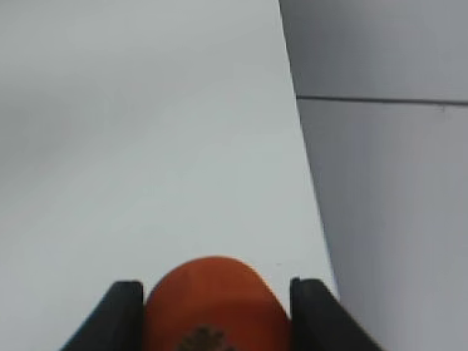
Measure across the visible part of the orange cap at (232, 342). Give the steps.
True span: about 2.4 cm
Opposite edges: (144, 342), (290, 342)
Span in the image = 290 - 144 = 146 px
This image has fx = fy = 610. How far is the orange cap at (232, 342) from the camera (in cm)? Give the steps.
Depth = focal length * true span / span in the image = 610 * 2.4 / 146 = 10.0 cm
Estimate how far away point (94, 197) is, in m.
0.452
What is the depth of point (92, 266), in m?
0.460
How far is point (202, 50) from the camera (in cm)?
48.6
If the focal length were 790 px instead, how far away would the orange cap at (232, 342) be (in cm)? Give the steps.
Depth = focal length * true span / span in the image = 790 * 2.4 / 146 = 13.0 cm
